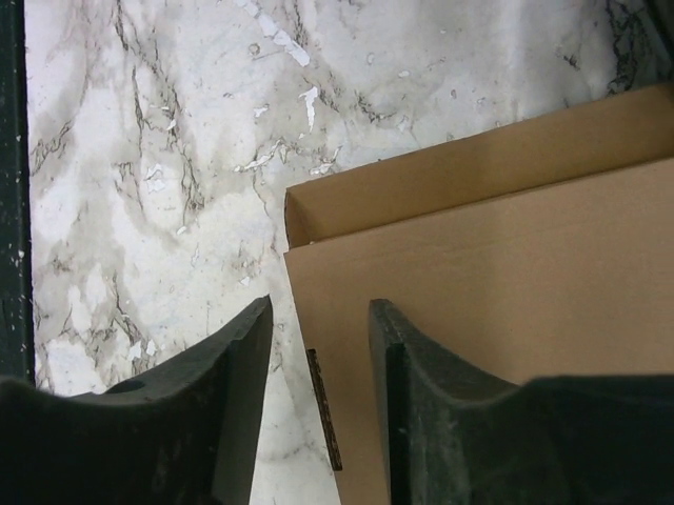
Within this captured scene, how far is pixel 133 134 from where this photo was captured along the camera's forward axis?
0.725ft

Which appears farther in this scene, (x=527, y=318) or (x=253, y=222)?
(x=253, y=222)

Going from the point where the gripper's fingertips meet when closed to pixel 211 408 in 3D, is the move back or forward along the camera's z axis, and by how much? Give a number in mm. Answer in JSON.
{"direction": "back", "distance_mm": 72}

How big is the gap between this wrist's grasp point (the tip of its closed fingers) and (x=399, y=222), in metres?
0.042

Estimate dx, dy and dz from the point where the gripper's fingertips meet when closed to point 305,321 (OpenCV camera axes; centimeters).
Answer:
(-0.6, 0.7, 0.9)

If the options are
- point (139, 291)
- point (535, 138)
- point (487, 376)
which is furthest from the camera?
point (139, 291)

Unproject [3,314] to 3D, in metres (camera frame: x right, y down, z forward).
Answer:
(-0.206, 0.037, 0.252)

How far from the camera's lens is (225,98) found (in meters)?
0.205

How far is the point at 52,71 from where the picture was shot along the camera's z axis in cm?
23.4

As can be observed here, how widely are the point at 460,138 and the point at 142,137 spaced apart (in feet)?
0.535

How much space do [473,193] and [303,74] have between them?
0.321 ft

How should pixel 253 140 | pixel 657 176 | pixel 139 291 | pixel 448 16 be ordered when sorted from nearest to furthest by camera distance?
pixel 657 176
pixel 448 16
pixel 253 140
pixel 139 291

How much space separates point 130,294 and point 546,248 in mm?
205

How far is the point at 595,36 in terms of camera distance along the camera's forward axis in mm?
162

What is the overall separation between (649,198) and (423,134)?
0.286 ft

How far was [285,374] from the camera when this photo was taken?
0.204 m

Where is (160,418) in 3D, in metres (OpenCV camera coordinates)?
(-0.024, 0.022, 0.056)

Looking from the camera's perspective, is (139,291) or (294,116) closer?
(294,116)

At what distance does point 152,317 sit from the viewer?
223 millimetres

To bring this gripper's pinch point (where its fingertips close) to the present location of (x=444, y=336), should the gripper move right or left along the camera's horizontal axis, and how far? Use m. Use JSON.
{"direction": "right", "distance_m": 0.045}

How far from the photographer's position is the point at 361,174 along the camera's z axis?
0.174 metres

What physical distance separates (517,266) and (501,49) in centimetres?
9.5

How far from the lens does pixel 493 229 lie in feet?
0.465

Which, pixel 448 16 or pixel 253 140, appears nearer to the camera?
pixel 448 16

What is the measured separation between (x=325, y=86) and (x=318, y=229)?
0.069 meters

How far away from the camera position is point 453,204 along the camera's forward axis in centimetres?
16.2

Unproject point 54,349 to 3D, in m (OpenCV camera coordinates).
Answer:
(-0.168, 0.056, 0.242)
